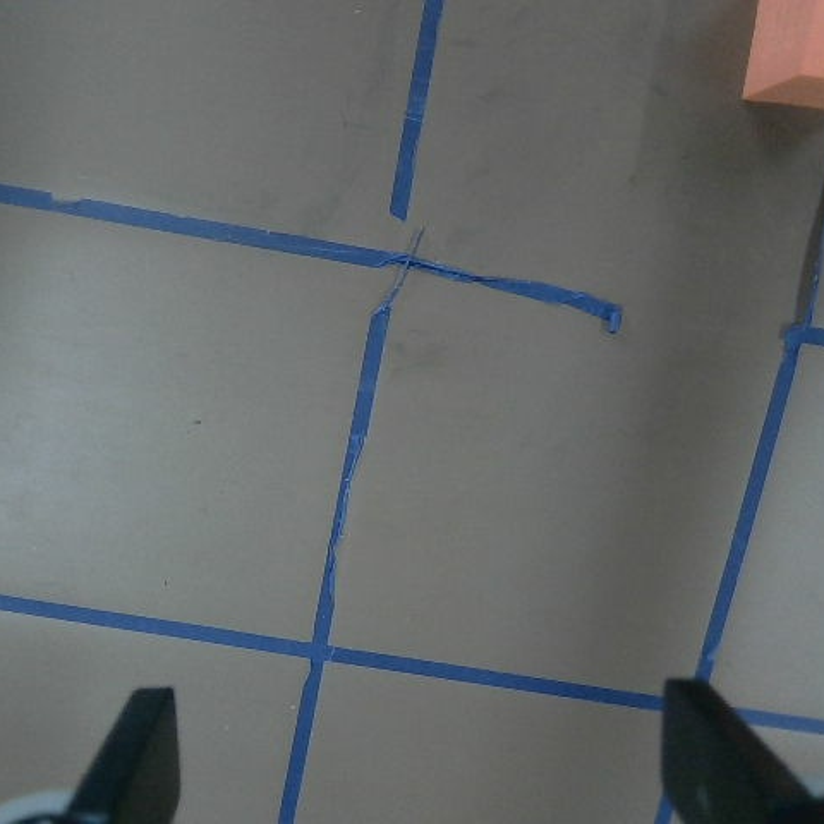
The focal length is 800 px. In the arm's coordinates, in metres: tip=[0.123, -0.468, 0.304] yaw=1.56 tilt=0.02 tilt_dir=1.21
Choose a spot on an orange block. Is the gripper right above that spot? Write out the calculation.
Orange block: at (823, 52)
Going straight down, the gripper lands at: (368, 454)
Error right in the image ≈ 0.217 m
Error up in the image ≈ 0.199 m
Image right, in the arm's axes = (cos(yaw), sin(yaw)) = (cos(1.56), sin(1.56)) = (0.011, 1.000)
Image up, in the arm's axes = (-sin(yaw), cos(yaw)) = (-1.000, 0.011)
Move = error right * image right + error up * image up = 0.217 * (0.011, 1.000) + 0.199 * (-1.000, 0.011) = (-0.197, 0.219) m
New position = tip + move = (0.123, -0.468) + (-0.197, 0.219) = (-0.074, -0.249) m
Distance to move = sqrt((-0.197)^2 + 0.219^2) = 0.295 m
Lined up (within 0.02 m)? 0.295 >= 0.02, so no
